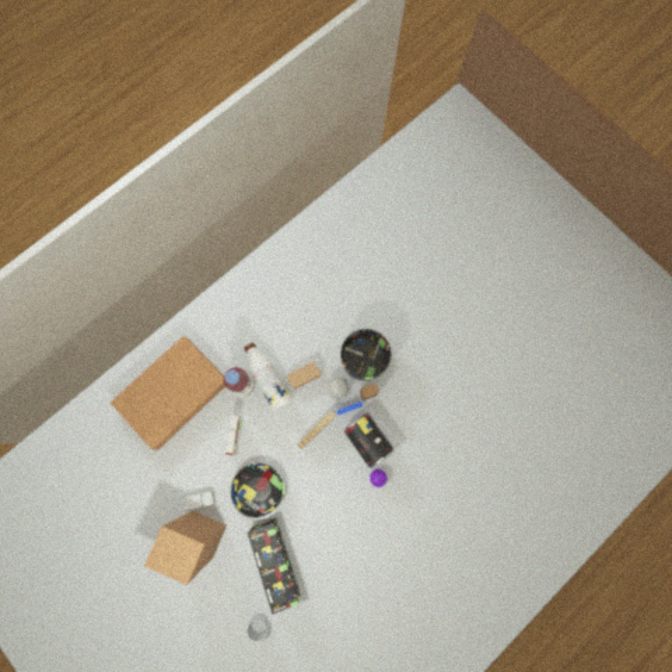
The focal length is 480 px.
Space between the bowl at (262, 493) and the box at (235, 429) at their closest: 3.4 cm
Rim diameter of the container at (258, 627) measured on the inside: 4.0 cm
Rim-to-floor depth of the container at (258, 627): 4.7 cm
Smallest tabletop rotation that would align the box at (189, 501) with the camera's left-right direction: 13 degrees
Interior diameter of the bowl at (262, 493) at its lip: 11.8 cm
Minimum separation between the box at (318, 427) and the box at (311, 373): 8.9 cm
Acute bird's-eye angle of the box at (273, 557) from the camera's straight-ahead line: 23 degrees
